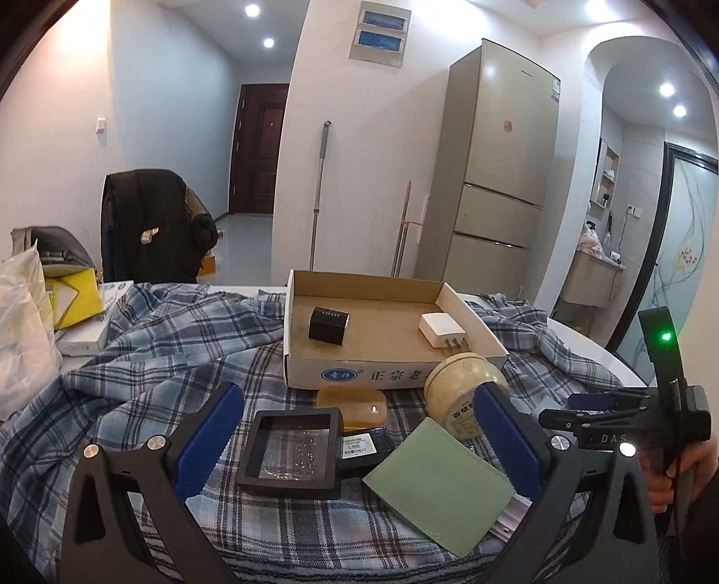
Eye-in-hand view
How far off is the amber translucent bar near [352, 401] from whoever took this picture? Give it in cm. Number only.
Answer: 22.5
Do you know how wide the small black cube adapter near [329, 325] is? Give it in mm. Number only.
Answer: 40
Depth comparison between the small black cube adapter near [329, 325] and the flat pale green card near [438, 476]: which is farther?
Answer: small black cube adapter
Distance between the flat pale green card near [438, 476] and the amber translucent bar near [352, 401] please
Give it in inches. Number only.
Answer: 3.8
